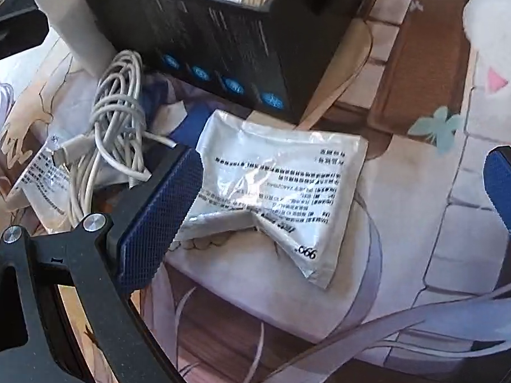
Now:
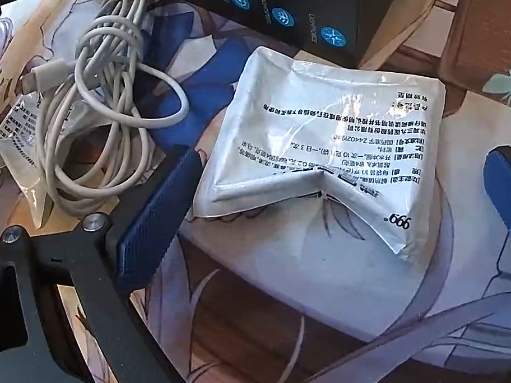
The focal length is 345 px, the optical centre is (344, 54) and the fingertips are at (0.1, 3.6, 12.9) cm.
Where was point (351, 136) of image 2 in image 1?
[281, 184]
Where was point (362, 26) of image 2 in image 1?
[291, 93]
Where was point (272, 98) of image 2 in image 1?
[223, 152]
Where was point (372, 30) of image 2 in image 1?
[309, 91]
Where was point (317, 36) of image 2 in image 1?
[262, 100]
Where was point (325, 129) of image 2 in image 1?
[261, 178]
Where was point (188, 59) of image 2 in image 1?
[166, 121]
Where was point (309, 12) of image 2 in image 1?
[252, 82]
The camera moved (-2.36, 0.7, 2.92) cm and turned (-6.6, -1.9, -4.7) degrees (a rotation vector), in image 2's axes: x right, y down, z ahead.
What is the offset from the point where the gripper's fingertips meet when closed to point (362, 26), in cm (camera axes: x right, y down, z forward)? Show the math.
Same point in image 1: (291, 93)
Lens distortion: small
Corrected for the turn = (291, 93) rotated by (6.6, 1.9, 4.7) degrees = (302, 49)
Parallax in x = 302 - 362 = -60 px
Pixels from centre = 302 - 344 = -42 px
Depth = (focal length · move right - pixels from centre · move ahead) / parallax = (345 · (-2.36) - (-42) · 2.92) / (-60) = (-814.2 - (-122.64)) / (-60) = -691.56 / (-60) = 11.5 cm
Right of the camera = (x - centre x) · depth / focal length = (362 - 344) · 11.5 / 345 = 0.6 cm
Down from the camera = (y - centre y) · depth / focal length = (26 - 54) · 11.5 / 345 = -0.9 cm
From the fingertips = (right, down, depth) - fingertips = (0.6, -0.9, 11.5) - (0.1, 3.6, 12.9) = (0.5, -4.5, -1.4) cm
Between the fingers? no
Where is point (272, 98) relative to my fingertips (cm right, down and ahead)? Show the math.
Same point in image 1: (223, 152)
Lens distortion: too large to triangulate
Depth by eye ≈ 12.1 cm
Right of the camera = (x - centre x) · depth / focal length = (272 - 344) · 12.1 / 345 = -2.5 cm
Down from the camera = (y - centre y) · depth / focal length = (98 - 54) · 12.1 / 345 = 1.5 cm
From the fingertips = (right, down, depth) - fingertips = (-2.5, 1.5, 12.1) - (0.1, 3.6, 12.9) = (-2.6, -2.1, -0.8) cm
Between the fingers? no
